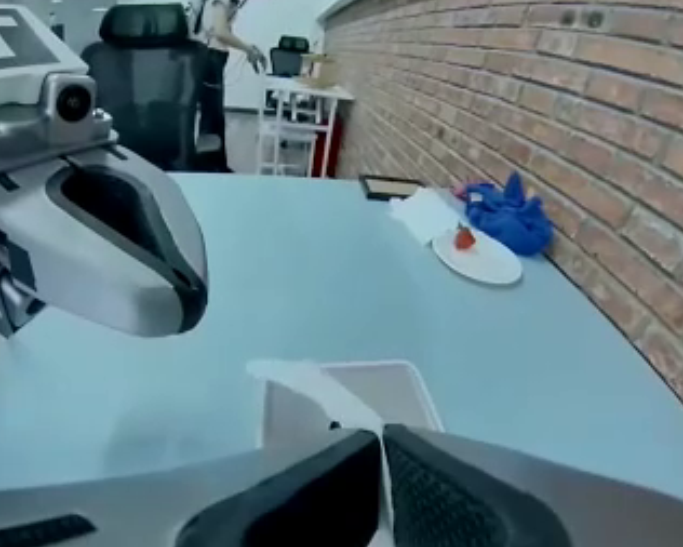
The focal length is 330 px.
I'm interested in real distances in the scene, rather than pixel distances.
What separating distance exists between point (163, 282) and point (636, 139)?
0.599 m

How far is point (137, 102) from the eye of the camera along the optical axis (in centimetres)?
120.7

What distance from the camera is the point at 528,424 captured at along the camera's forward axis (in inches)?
10.70

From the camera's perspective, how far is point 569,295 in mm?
459

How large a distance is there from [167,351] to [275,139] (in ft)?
8.038

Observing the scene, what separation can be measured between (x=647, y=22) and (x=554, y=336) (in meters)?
0.517

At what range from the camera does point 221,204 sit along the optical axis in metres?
0.562

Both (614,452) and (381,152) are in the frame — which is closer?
(614,452)

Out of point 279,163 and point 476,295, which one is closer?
point 476,295

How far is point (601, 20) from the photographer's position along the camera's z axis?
37.4 centimetres

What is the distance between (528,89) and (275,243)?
0.617 metres

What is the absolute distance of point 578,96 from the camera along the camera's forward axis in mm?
455

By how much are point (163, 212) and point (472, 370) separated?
31.5 centimetres

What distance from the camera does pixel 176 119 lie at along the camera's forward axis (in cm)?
126.4

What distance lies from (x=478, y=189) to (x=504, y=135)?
0.160m

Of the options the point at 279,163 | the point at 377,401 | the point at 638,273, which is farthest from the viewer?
the point at 279,163

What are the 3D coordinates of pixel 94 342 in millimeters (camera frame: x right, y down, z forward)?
(-257, 70, 299)

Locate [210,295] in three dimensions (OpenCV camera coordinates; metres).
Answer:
(-0.155, 0.026, 0.380)

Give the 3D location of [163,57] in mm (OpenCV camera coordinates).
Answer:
(-776, -899, 1170)

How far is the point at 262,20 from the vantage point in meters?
3.451

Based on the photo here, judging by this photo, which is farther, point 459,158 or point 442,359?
point 459,158

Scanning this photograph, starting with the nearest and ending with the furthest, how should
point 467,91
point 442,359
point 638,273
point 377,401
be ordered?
point 377,401
point 442,359
point 638,273
point 467,91

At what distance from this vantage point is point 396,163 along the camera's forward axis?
133.3cm
